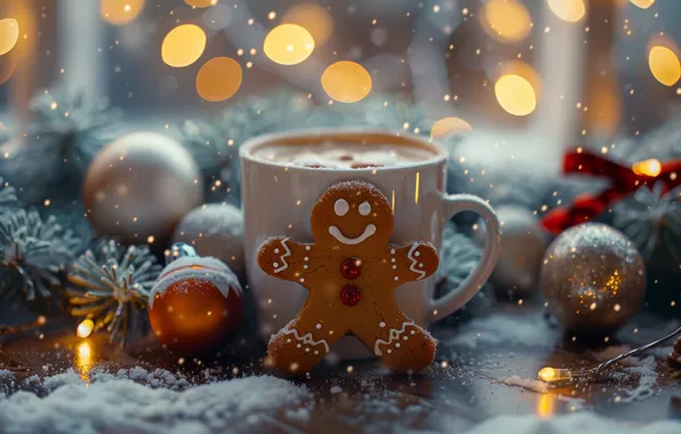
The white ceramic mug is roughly 0.102 meters across.
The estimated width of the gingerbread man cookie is 0.073 meters.
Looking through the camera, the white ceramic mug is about 0.578 meters away.
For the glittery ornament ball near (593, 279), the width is 0.049 meters.
